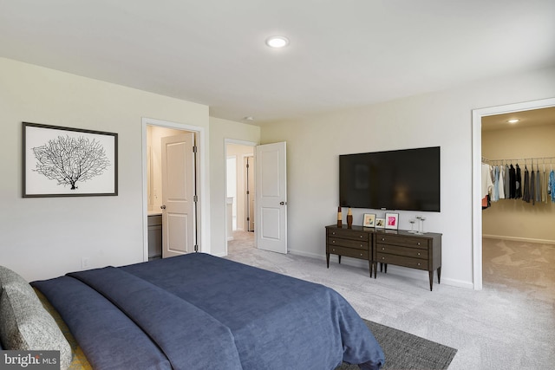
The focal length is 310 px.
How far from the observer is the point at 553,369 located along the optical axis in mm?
2070

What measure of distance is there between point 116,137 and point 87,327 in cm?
279

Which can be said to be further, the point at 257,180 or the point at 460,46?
the point at 257,180

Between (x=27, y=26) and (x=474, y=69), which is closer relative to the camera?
(x=27, y=26)

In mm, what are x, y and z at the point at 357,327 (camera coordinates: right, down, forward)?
(494, 881, 1893)

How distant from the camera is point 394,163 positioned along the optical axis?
434 centimetres

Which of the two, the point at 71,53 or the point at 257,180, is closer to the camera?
the point at 71,53

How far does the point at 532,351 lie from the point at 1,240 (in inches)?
180

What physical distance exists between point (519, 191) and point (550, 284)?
10.1 ft

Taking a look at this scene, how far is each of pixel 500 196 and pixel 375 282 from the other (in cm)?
411

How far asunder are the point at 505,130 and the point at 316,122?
4.52 metres

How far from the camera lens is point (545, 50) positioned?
9.19ft

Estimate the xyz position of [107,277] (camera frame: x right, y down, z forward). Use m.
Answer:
(-1.08, 0.59, 1.94)

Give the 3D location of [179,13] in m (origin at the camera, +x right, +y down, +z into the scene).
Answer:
(-0.69, -1.21, 2.16)

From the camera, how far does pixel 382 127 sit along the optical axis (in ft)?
14.7

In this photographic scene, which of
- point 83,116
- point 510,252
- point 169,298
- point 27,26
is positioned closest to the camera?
point 169,298

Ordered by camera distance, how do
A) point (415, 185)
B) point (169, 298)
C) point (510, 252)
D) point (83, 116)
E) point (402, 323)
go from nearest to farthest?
point (169, 298) → point (402, 323) → point (83, 116) → point (415, 185) → point (510, 252)

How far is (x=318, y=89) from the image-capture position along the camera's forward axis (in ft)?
12.7

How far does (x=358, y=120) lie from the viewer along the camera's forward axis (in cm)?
475

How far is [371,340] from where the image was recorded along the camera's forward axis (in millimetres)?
1938

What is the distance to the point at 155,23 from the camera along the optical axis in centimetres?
230

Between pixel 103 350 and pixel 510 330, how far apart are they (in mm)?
3080

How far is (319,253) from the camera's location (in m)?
5.31
